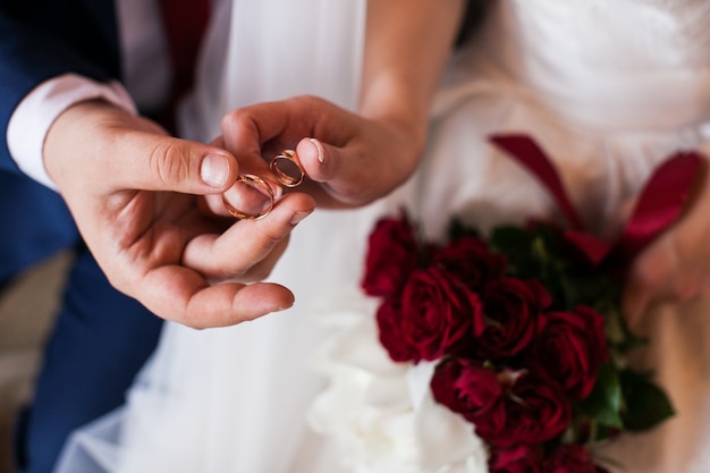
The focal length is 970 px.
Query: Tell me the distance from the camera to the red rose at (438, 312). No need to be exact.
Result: 58 centimetres
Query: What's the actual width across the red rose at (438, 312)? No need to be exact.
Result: 5 centimetres
